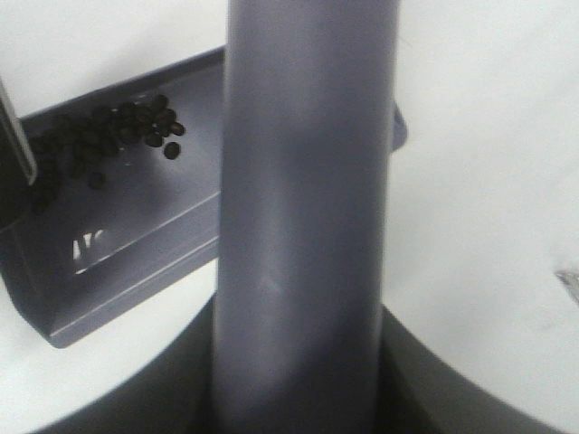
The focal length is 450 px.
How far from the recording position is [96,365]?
0.838 feet

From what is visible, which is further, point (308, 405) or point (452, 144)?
point (452, 144)

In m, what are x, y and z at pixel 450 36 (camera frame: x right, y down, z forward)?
(0.092, -0.094, 0.262)

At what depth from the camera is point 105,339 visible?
0.257 meters

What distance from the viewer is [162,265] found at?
0.258 metres

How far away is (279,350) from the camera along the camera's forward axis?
0.077m

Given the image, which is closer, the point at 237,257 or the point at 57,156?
the point at 237,257

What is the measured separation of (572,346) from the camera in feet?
0.885

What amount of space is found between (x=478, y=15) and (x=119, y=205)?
9.11 inches

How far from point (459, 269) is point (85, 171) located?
221 millimetres

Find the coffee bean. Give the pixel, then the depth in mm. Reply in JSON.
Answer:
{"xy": [109, 127], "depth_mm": 258}

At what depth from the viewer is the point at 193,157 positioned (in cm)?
26.0

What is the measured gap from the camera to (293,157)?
7.6 centimetres

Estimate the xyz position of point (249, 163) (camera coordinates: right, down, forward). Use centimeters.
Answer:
(-0.7, -0.7, 7.8)

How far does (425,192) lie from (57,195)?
20.9 centimetres

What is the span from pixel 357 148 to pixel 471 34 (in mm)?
224

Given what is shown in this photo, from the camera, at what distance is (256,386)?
0.254 ft
